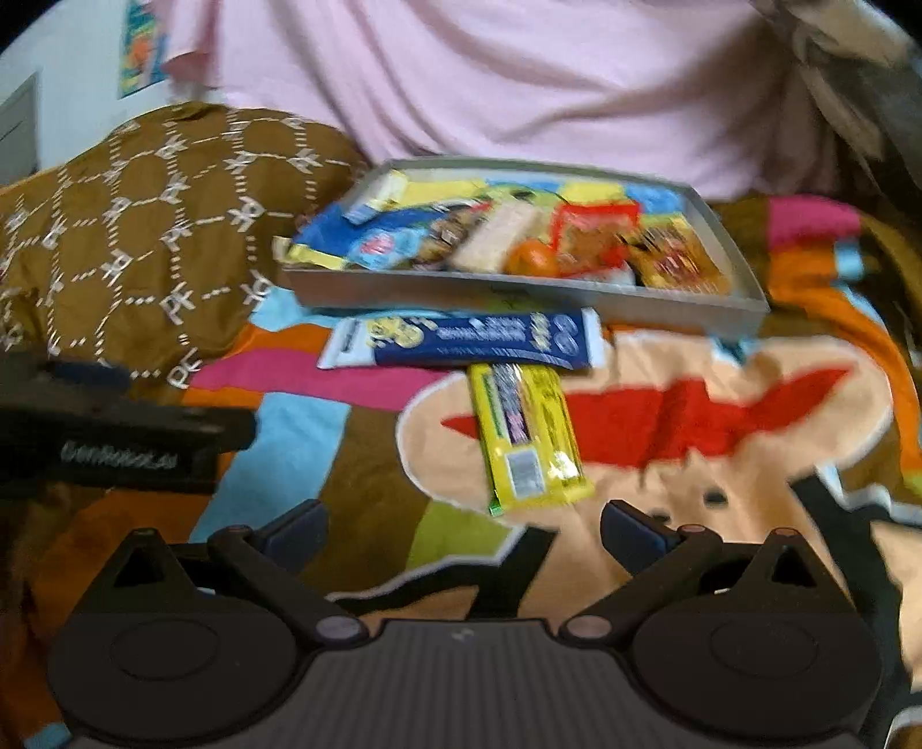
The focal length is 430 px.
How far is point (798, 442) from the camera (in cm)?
18.1
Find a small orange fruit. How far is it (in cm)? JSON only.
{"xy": [533, 257], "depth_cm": 26.8}
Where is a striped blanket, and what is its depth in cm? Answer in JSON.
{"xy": [721, 461], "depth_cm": 21.4}
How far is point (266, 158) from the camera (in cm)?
34.1
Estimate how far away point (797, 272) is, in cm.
25.6
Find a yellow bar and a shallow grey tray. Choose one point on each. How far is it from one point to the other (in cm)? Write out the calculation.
Yellow bar: pixel (528, 438), depth ≈ 23.4 cm
Shallow grey tray: pixel (507, 291), depth ≈ 26.6 cm
Gap in the image plane ≈ 9.1 cm
Depth gap = 26.6 − 23.4 = 3.2 cm
Straight-line distance = √(gap in the image plane² + depth gap²) = √(9.1² + 3.2²) = 9.6 cm
